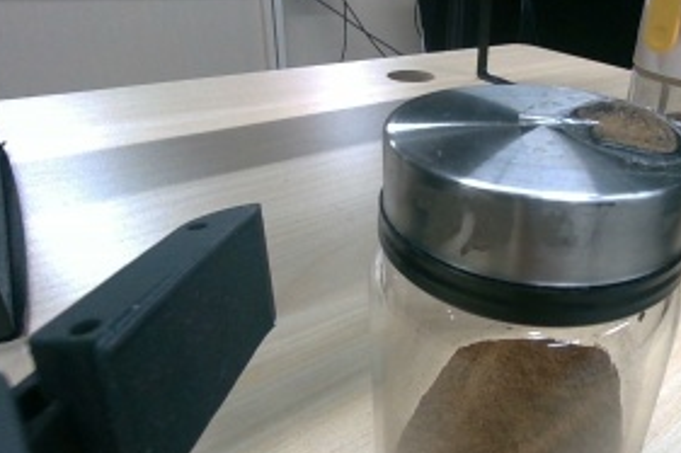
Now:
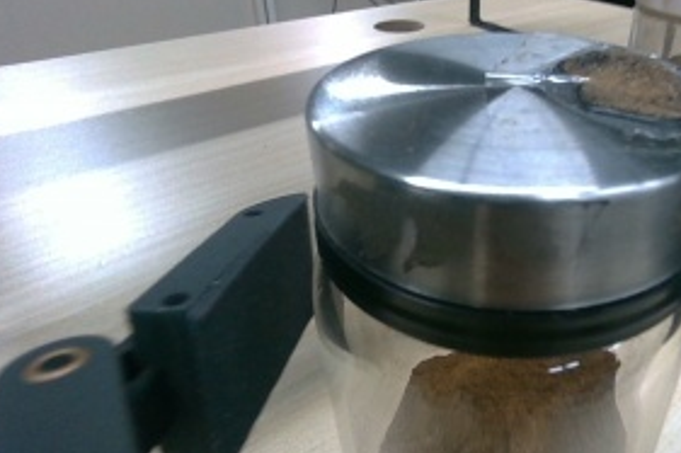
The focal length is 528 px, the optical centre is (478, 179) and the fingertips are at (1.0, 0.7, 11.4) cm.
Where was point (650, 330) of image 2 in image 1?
[644, 307]
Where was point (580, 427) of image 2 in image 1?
[588, 393]
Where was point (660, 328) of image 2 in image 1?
[652, 306]
